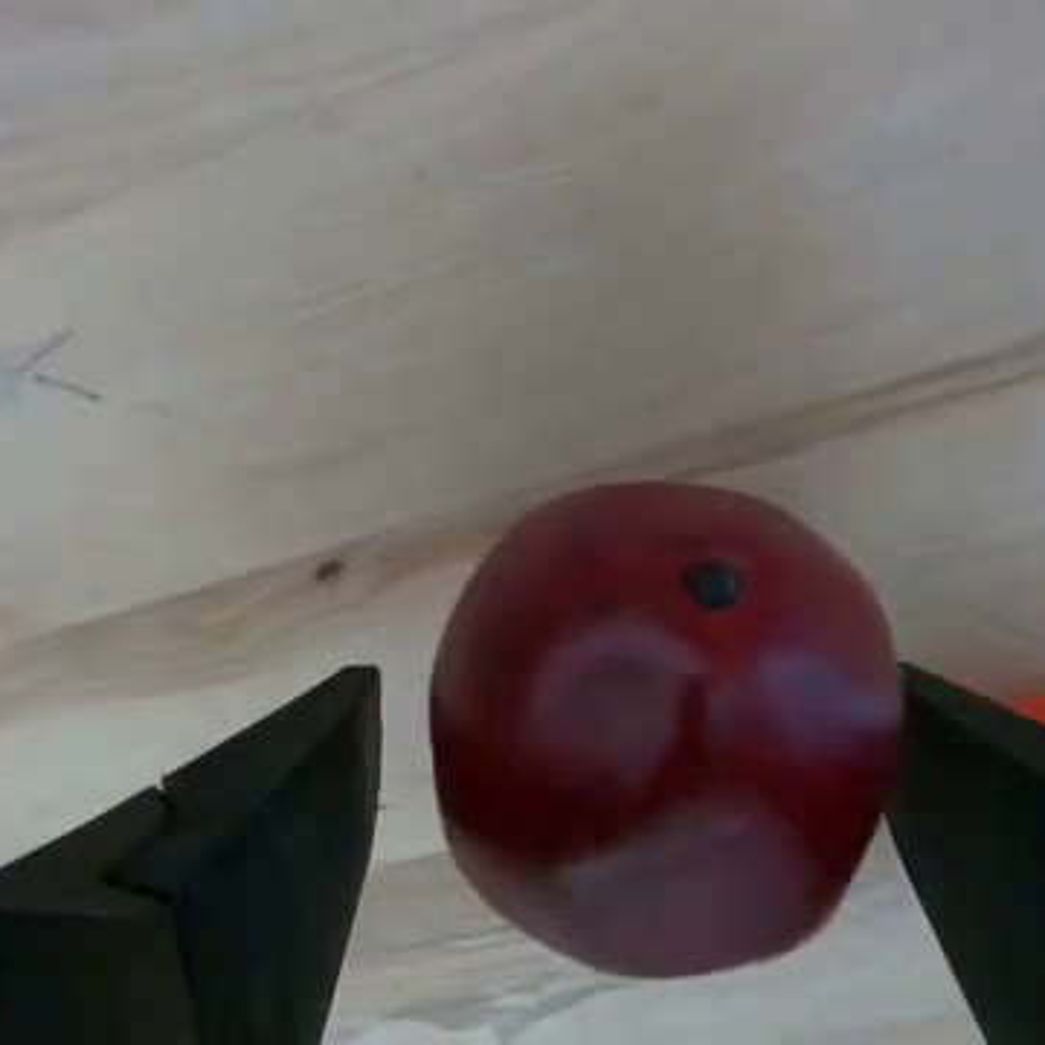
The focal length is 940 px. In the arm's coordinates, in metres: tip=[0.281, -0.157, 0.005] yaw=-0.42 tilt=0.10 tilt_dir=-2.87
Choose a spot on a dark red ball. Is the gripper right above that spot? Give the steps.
Dark red ball: at (663, 724)
Where the gripper would land: (619, 695)
Offset right in the picture ~ 0.002 m
Offset up in the picture ~ 0.017 m (as if seen from straight overhead; perspective puts the point's pixel below the landing spot)
Picture right, in the arm's axes = (cos(yaw), sin(yaw)) = (cos(-0.42), sin(-0.42)) = (0.913, -0.408)
Picture up, in the arm's axes = (-sin(yaw), cos(yaw)) = (0.408, 0.913)
Move = offset right * picture right + offset up * picture up = 0.002 * (0.913, -0.408) + 0.017 * (0.408, 0.913) = (0.009, 0.015) m
New position = tip + move = (0.281, -0.157) + (0.009, 0.015) = (0.290, -0.142) m
Length of the move = sqrt(0.009**2 + 0.015**2) = 0.017 m
Lined up (within 0.02 m)? 0.017 < 0.02, so yes
